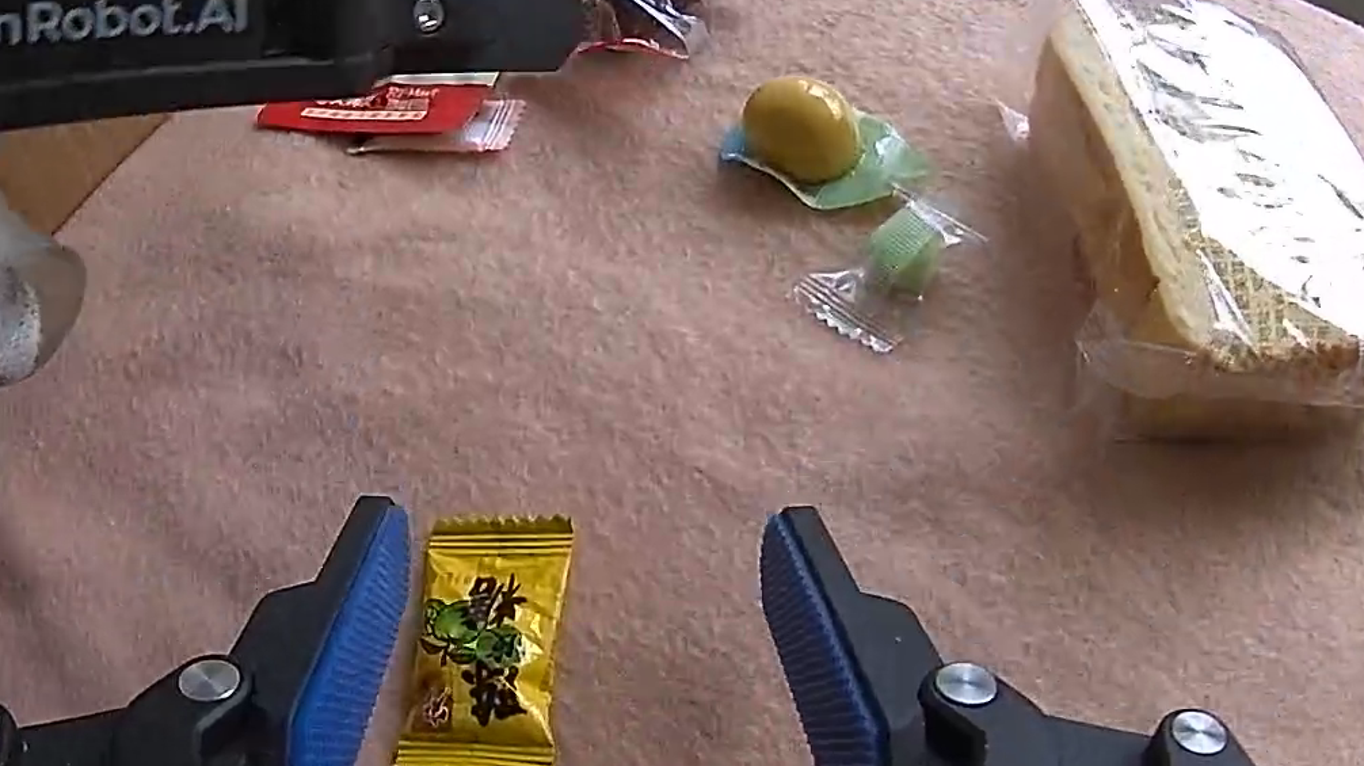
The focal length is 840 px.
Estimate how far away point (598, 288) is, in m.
0.184
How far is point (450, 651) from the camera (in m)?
0.129
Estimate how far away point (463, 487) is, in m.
0.158
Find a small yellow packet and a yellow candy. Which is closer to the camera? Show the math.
Small yellow packet: at (492, 574), depth: about 14.0 cm
Yellow candy: at (801, 126), depth: about 18.8 cm
Depths: 14.0 < 18.8
Closer to the camera: small yellow packet
